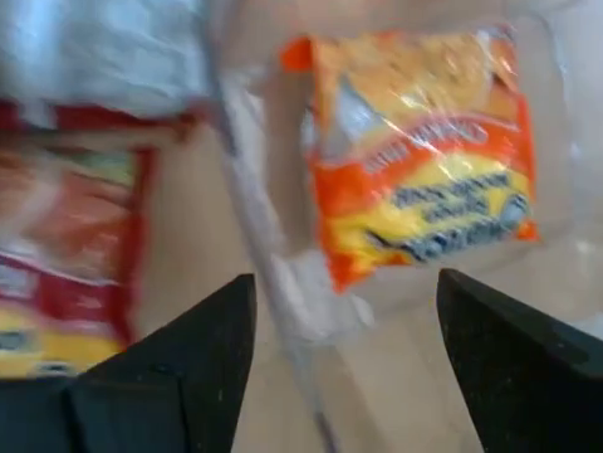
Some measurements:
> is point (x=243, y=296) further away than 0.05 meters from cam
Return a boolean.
true
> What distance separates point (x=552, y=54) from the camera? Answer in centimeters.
25.0 centimeters
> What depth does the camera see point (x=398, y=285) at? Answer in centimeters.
22.9 centimeters
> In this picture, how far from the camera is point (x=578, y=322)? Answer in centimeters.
28.3 centimeters
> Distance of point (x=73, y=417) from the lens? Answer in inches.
1.4 inches
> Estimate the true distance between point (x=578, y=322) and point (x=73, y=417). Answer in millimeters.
333 millimeters
